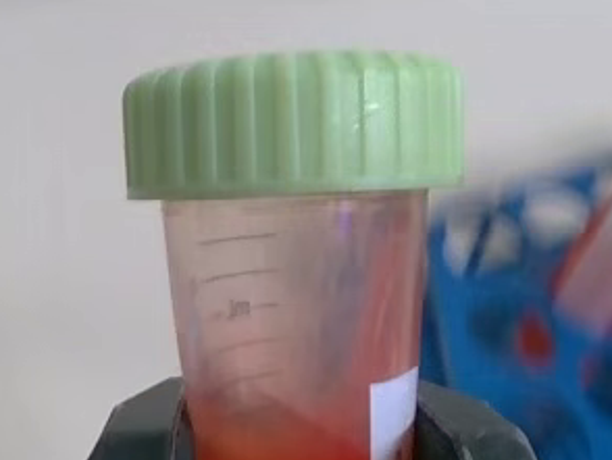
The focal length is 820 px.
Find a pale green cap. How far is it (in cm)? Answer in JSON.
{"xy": [304, 123], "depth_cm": 6.9}
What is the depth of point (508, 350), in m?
0.236
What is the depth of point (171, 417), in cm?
8.5
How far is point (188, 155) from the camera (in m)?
0.073
